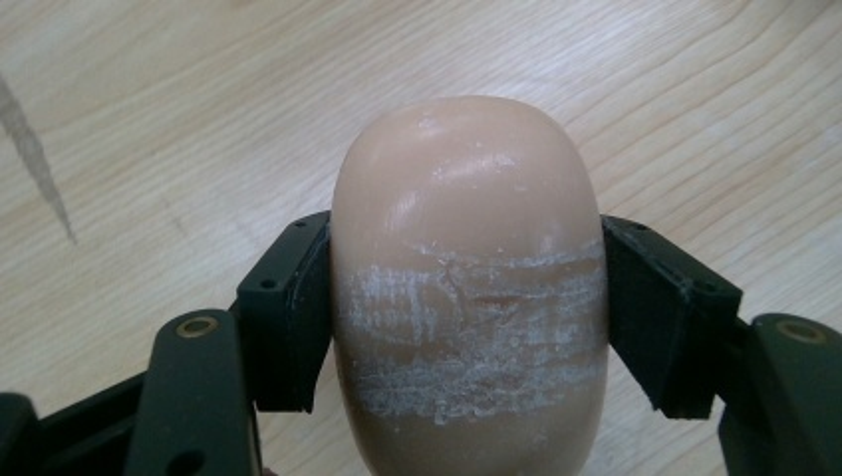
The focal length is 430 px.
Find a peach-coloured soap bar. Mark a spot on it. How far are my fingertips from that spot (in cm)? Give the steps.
Where the fingertips would meet: at (459, 245), depth ≈ 11.2 cm
Peach-coloured soap bar: at (469, 252), depth ≈ 6.8 cm
Forward = object depth - fingertip depth = 6.8 - 11.2 = -4.4 cm
Right of the fingertips ≈ -0.2 cm
Down from the fingertips ≈ 0.0 cm
Total distance = sqrt(forward^2 + right^2 + down^2) = sqrt((-4.4)^2 + (-0.2)^2 + 0.0^2) = 4.4 cm
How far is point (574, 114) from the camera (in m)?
0.14
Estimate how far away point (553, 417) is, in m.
0.07
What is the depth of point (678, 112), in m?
0.14
